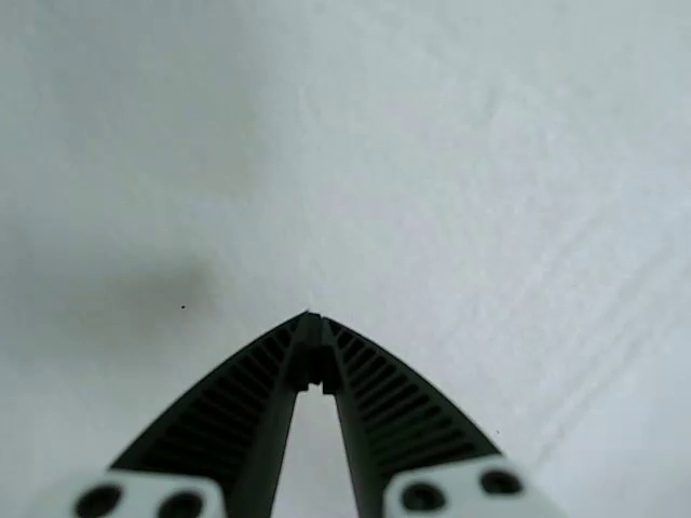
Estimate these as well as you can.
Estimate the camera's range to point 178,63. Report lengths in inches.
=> 5.6 in
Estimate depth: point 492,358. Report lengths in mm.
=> 174 mm
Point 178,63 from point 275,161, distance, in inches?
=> 1.5 in
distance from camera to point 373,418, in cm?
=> 9.3 cm
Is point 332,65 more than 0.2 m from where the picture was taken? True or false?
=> false
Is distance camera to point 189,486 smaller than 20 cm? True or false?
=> true
